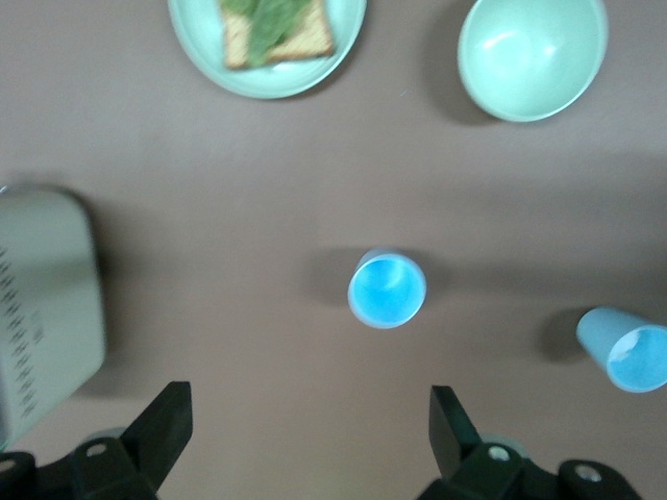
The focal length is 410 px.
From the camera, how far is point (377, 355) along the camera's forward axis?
1.733ft

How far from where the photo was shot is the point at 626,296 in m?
0.50

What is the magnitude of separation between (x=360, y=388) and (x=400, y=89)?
377 millimetres

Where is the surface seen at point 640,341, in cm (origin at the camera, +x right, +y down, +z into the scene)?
(34.4, 9.8, 45.3)

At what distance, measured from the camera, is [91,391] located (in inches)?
21.87

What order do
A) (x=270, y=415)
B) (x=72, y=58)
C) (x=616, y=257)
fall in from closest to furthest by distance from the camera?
(x=72, y=58), (x=616, y=257), (x=270, y=415)

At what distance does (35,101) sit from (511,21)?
534mm

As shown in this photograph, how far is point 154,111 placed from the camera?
0.46 m

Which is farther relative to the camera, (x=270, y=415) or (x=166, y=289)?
(x=270, y=415)

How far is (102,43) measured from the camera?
44.6 cm

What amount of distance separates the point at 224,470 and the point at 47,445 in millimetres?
258

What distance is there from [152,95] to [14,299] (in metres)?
0.26

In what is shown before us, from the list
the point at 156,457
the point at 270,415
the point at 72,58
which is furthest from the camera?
the point at 270,415

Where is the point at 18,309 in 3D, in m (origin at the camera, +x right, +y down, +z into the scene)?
(-0.299, 0.052, 0.376)

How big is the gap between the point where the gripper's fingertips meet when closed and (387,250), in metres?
0.34

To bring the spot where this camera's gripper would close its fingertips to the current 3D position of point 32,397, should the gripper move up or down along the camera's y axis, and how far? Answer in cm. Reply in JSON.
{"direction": "down", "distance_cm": 8.0}

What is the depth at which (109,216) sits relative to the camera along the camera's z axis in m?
0.49

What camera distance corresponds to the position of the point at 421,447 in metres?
0.56

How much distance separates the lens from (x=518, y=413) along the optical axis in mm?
541

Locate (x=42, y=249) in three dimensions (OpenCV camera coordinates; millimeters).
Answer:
(-299, -5, 407)

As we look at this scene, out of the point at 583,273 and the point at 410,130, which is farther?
the point at 583,273

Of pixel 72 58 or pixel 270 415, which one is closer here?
pixel 72 58

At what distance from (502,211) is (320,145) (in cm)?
22.8

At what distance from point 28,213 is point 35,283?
7.2cm

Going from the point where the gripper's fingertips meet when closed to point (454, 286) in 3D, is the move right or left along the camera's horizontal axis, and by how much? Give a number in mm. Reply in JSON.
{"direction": "right", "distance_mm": 157}

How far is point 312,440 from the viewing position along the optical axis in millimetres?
563

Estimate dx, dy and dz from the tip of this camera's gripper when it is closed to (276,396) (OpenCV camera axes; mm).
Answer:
(-71, 131, 384)
